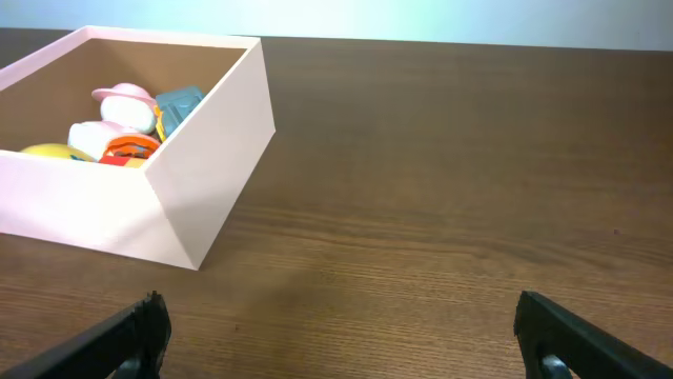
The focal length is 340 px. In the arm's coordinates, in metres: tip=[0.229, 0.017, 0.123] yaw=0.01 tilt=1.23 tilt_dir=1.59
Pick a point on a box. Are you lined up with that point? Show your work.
Box: at (105, 211)
Spot straight below the gripper: below the image
Error right in the image ≈ -0.151 m
Error up in the image ≈ 0.104 m
Image right, in the arm's axes = (cos(yaw), sin(yaw)) = (cos(0.01), sin(0.01)) = (1.000, 0.010)
Image up, in the arm's axes = (-sin(yaw), cos(yaw)) = (-0.010, 1.000)
Move = error right · image right + error up · image up = -0.151 · (1.000, 0.010) + 0.104 · (-0.010, 1.000) = (-0.152, 0.102) m
Target = tip + move = (0.229, 0.017) + (-0.152, 0.102) = (0.077, 0.119) m
Length of the move = √((-0.152)² + 0.102²) = 0.183 m
Lined up (within 0.02 m)? 0.183 ≥ 0.02, so no
